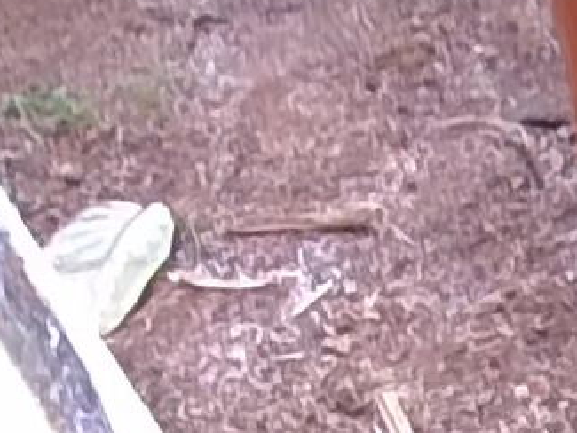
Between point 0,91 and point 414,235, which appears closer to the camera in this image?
point 414,235

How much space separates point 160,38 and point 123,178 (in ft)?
0.52

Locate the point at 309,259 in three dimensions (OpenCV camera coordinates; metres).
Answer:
(0.012, 0.025, 0.676)

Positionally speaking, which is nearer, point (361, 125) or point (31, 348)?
point (31, 348)

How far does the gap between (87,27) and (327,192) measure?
26.5cm

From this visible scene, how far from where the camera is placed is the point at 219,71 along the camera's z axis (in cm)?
82.4

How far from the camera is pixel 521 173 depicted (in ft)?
2.38

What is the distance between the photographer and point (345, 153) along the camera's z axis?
2.451 feet

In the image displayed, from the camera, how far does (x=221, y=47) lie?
0.84 m

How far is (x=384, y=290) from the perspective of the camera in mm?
657

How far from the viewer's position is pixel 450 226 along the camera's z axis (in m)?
0.69

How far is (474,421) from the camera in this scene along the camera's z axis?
1.941 ft

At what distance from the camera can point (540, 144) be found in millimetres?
750

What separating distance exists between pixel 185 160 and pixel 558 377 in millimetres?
280

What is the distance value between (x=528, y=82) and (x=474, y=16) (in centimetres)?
9.5

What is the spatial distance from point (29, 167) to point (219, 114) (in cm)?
12.8

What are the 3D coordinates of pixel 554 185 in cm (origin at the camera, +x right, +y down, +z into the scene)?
(15.8, -1.8, 71.5)

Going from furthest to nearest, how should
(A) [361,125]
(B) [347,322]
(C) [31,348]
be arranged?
1. (A) [361,125]
2. (B) [347,322]
3. (C) [31,348]

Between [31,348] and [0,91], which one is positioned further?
[0,91]

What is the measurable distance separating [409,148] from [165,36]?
22.1cm

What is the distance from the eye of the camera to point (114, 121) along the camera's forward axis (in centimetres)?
78.7

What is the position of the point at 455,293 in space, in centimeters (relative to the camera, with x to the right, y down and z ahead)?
(9.1, 4.2, 65.1)

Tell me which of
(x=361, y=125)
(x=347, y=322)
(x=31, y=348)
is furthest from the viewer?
(x=361, y=125)
